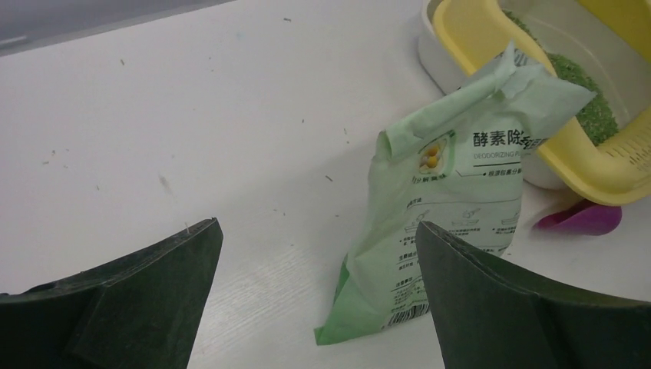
> To keep clear of the magenta scoop at 593,219, which way should the gripper head, right or left, from the camera's view?
left
> If this photo were mirrored left to right, would the magenta scoop at 593,219 end up on the right half?
no
> Suppose you stand behind the camera facing the same way. Which shoulder, left or right, is the green bag at 446,169 closer to?
right
